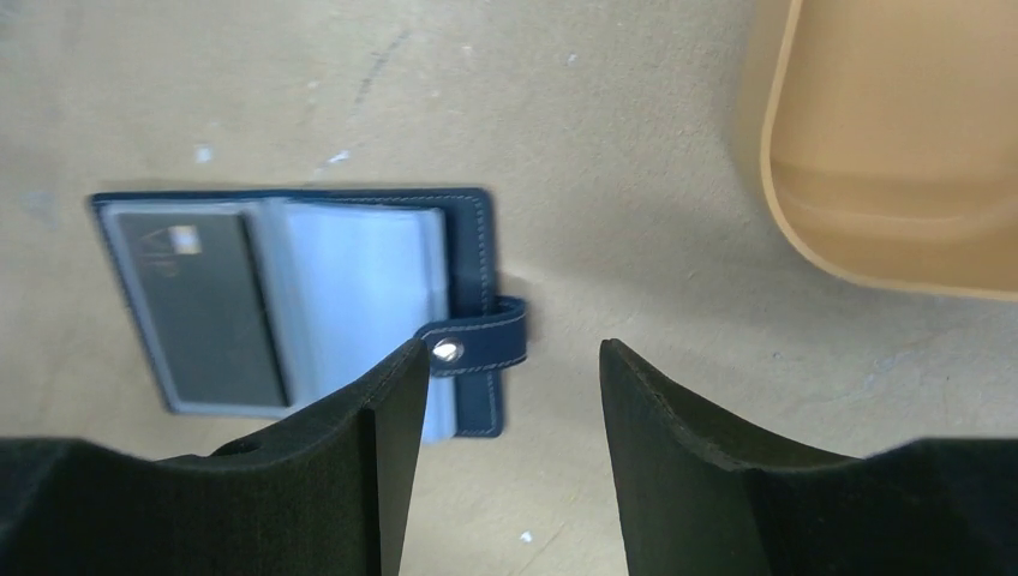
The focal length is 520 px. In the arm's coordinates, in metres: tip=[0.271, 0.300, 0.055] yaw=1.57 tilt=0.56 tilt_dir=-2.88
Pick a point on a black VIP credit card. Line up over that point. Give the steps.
Black VIP credit card: at (189, 249)
Where the gripper would land: (534, 294)
Gap right in the image: about -0.131 m
Gap up in the image: about 0.016 m
Image right, in the arm's axes = (cos(yaw), sin(yaw)) = (cos(1.57), sin(1.57)) = (0.001, 1.000)
Image up, in the arm's axes = (-sin(yaw), cos(yaw)) = (-1.000, 0.001)
Move = gap right * image right + gap up * image up = -0.131 * (0.001, 1.000) + 0.016 * (-1.000, 0.001) = (-0.016, -0.131) m
New position = tip + move = (0.271, 0.300) + (-0.016, -0.131) = (0.255, 0.169) m
Length of the move = sqrt((-0.016)^2 + (-0.131)^2) = 0.132 m
Already lined up (within 0.02 m)? 0.132 >= 0.02, so no
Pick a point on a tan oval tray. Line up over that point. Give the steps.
Tan oval tray: at (878, 113)
Where the gripper would land: (534, 294)
Gap right in the image: about 0.099 m
Gap up in the image: about 0.064 m
Image right, in the arm's axes = (cos(yaw), sin(yaw)) = (cos(1.57), sin(1.57)) = (0.001, 1.000)
Image up, in the arm's axes = (-sin(yaw), cos(yaw)) = (-1.000, 0.001)
Move = gap right * image right + gap up * image up = 0.099 * (0.001, 1.000) + 0.064 * (-1.000, 0.001) = (-0.064, 0.099) m
New position = tip + move = (0.271, 0.300) + (-0.064, 0.099) = (0.207, 0.399) m
Length of the move = sqrt((-0.064)^2 + 0.099^2) = 0.118 m
Already lined up (within 0.02 m)? 0.118 >= 0.02, so no
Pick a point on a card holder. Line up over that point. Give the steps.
Card holder: at (157, 225)
Where the gripper would land: (534, 294)
Gap right in the image: about -0.141 m
Gap up in the image: about 0.025 m
Image right, in the arm's axes = (cos(yaw), sin(yaw)) = (cos(1.57), sin(1.57)) = (0.001, 1.000)
Image up, in the arm's axes = (-sin(yaw), cos(yaw)) = (-1.000, 0.001)
Move = gap right * image right + gap up * image up = -0.141 * (0.001, 1.000) + 0.025 * (-1.000, 0.001) = (-0.025, -0.141) m
New position = tip + move = (0.271, 0.300) + (-0.025, -0.141) = (0.246, 0.159) m
Length of the move = sqrt((-0.025)^2 + (-0.141)^2) = 0.143 m
Already lined up (within 0.02 m)? 0.143 >= 0.02, so no
